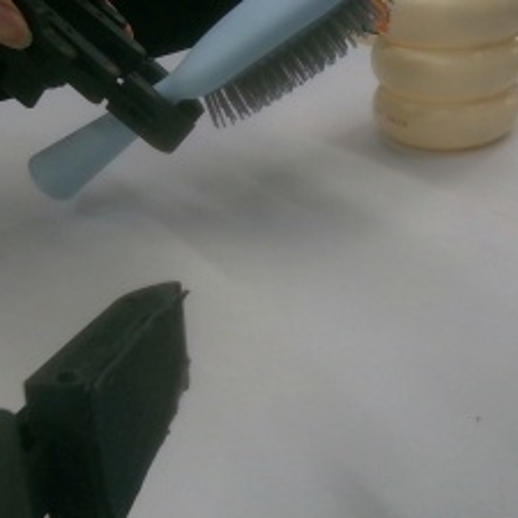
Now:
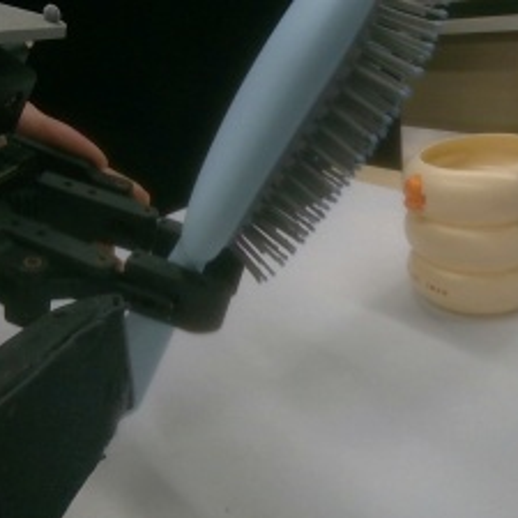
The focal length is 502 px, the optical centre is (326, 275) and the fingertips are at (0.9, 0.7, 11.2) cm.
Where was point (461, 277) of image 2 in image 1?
[421, 107]
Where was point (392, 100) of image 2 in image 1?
out of view
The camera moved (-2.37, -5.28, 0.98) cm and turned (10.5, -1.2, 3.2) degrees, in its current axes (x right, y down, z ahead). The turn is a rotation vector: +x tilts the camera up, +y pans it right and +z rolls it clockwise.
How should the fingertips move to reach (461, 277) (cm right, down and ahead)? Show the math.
Match in image 1: (421, 107)
Lens distortion: small
Without the rotation = (421, 107) rotated by (-10.5, 1.2, -3.2) degrees = (421, 199)
Disparity in y = 199 − 277 = -78 px
Pixels from centre = 199 − 275 = -76 px
Depth = (focal length × move down − pixels from centre × move ahead) / disparity = (502 × (-5.28) − (-76) × 0.98) / (-78) = (-2650.56 − (-74.48)) / (-78) = -2576.08 / (-78) = 33.0 cm
Right of the camera = (x − centre x) × depth / focal length = (461 − 326) × 33.0 / 502 = 8.9 cm
Down from the camera = (y − centre y) × depth / focal length = (277 − 275) × 33.0 / 502 = 0.1 cm
From the fingertips = (right, down, depth) − fingertips = (8.9, 0.1, 33.0) − (0.9, 0.7, 11.2) = (8.0, -0.6, 21.8) cm
Between the fingers? no
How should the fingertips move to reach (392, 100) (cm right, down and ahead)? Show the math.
Match in image 1: out of view, so can't triangulate
Estimated depth ≈ 16.4 cm
Right of the camera = (x − centre x) × depth / focal length = (392 − 326) × 16.4 / 502 = 2.2 cm
Down from the camera = (y − centre y) × depth / focal length = (100 − 275) × 16.4 / 502 = -5.7 cm
From the fingertips = (right, down, depth) − fingertips = (2.2, -5.7, 16.4) − (0.9, 0.7, 11.2) = (1.3, -6.4, 5.2) cm
Between the fingers? no
